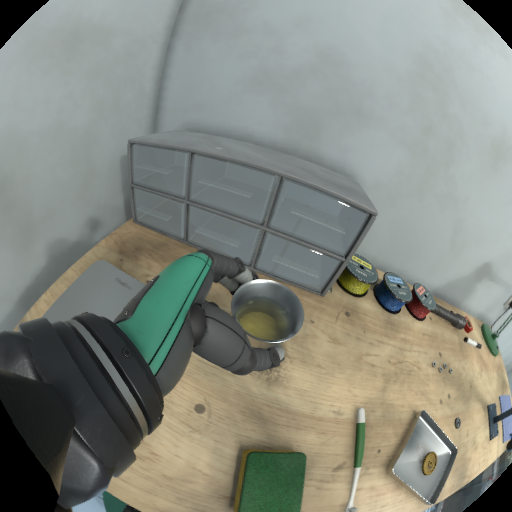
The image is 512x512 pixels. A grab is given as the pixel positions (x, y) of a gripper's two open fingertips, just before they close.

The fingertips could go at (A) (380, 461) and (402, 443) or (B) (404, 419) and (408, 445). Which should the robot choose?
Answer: B

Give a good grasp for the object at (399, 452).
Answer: [[385, 485], [403, 474]]

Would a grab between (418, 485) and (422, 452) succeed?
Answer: No

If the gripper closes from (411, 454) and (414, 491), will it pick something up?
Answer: No

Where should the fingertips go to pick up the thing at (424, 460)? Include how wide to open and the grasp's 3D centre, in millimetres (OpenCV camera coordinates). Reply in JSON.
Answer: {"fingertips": [[424, 480], [429, 447]], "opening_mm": 69, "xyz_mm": [291, 353, 98]}

